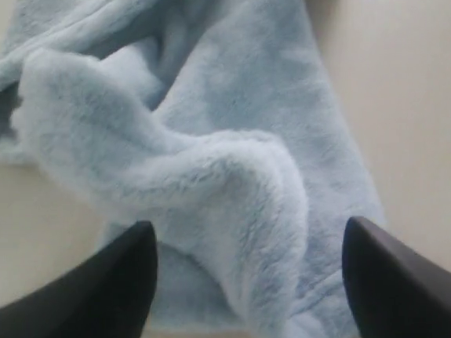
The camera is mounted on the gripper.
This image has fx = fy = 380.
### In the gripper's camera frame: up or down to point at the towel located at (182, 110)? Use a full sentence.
To line up on the towel, the camera view shows the gripper should go up.

